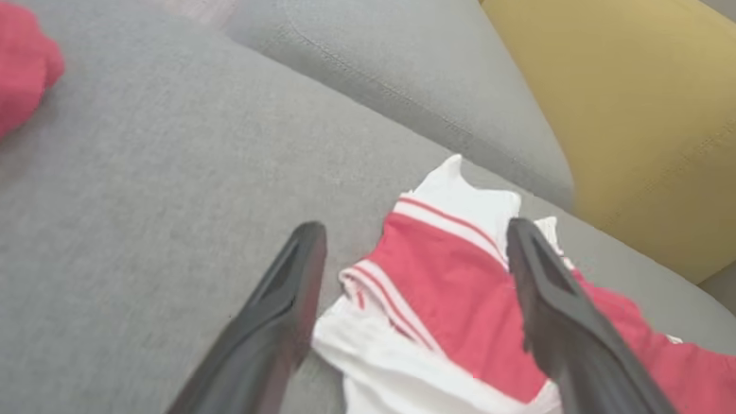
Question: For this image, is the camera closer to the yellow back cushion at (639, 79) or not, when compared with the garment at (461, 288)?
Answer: No

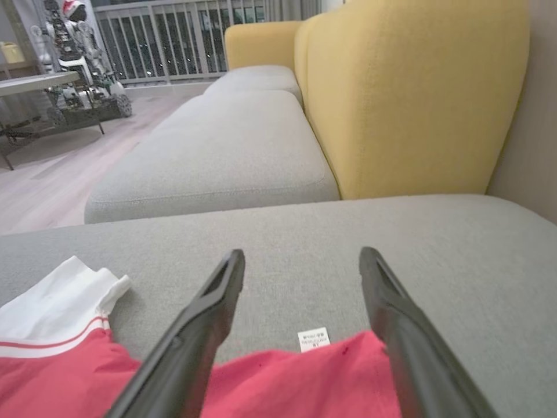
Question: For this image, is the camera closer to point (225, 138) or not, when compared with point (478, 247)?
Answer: No

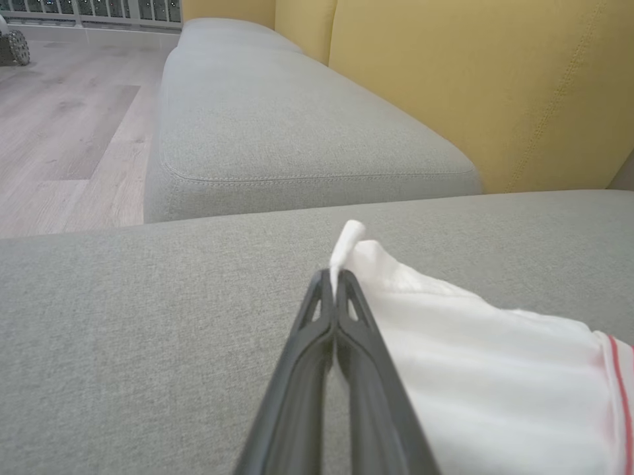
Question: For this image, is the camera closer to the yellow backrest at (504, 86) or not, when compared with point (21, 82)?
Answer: Yes

